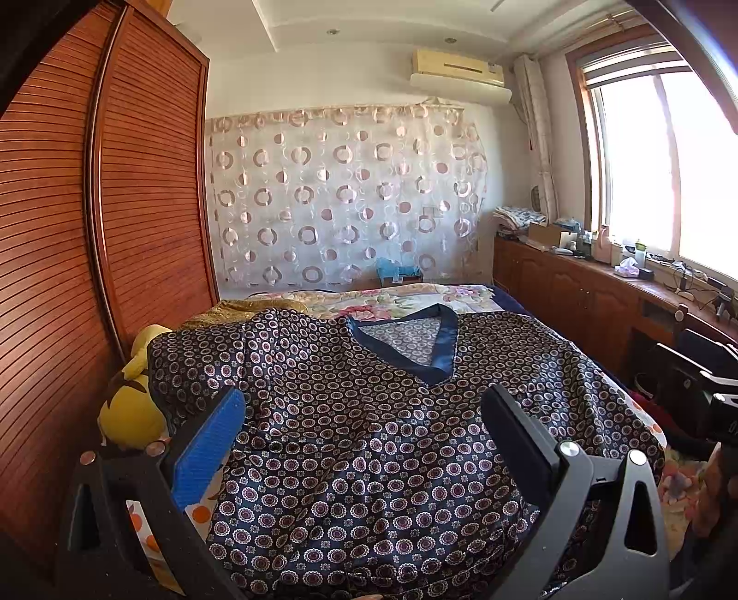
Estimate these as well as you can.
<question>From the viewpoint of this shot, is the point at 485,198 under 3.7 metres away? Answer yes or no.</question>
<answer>Yes</answer>
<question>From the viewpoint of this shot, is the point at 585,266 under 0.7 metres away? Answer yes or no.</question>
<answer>No</answer>
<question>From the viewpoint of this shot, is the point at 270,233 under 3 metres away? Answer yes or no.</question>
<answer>Yes</answer>
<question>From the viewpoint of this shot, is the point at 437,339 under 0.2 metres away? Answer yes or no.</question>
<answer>No</answer>
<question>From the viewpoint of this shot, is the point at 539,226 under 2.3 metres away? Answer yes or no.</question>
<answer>Yes</answer>
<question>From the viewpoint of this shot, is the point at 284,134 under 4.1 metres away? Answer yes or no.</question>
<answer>Yes</answer>
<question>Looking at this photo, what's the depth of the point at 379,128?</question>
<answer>Maybe 1.82 metres.</answer>
